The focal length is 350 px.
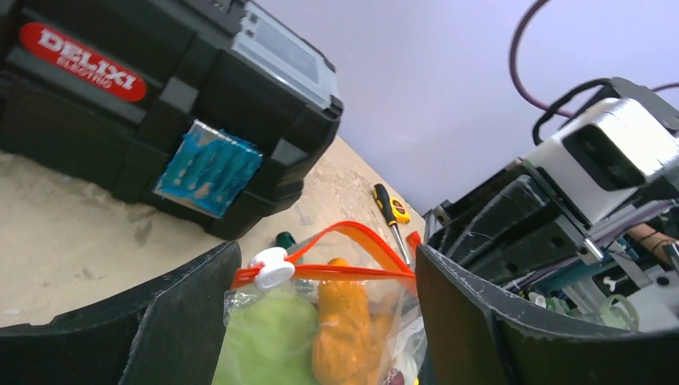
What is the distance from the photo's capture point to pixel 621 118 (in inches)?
7.19

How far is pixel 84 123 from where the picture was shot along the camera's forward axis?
0.898 ft

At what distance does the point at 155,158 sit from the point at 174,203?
3.48 inches

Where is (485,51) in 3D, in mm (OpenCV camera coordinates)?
(310, -310, 750)

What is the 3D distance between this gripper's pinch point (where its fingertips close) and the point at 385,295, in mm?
70

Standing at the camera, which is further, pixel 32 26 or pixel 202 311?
pixel 32 26

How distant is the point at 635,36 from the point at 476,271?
0.74m

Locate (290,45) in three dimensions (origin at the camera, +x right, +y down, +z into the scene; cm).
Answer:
(-5.9, -16.3, 37.7)

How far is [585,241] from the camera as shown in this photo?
21.3cm

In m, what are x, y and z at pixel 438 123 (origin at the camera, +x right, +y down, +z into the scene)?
(0.230, -0.170, 0.841)

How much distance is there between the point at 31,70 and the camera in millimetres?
248

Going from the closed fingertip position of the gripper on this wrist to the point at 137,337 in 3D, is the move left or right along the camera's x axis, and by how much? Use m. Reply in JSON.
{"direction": "left", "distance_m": 0.037}

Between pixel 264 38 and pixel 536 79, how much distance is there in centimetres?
64.6

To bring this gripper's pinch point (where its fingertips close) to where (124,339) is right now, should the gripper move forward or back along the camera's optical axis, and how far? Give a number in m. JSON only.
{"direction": "back", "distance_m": 0.079}

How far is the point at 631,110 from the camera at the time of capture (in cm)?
18.2

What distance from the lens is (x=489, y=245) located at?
0.756 feet

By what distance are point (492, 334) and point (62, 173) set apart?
16.14 inches

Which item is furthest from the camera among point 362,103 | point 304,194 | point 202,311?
point 362,103

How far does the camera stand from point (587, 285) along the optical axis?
1158mm

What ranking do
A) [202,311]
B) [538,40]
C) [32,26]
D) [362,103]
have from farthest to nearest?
[362,103] > [538,40] > [32,26] > [202,311]

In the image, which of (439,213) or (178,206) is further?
(178,206)

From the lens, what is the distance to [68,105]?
0.26 metres

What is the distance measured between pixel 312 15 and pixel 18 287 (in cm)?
76.7

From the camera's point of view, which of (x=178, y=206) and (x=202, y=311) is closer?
(x=202, y=311)

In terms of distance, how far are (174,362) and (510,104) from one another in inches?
33.27

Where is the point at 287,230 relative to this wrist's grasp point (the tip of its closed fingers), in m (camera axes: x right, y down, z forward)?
(-0.076, 0.029, 0.360)

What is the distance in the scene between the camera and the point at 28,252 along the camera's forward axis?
10.98 inches
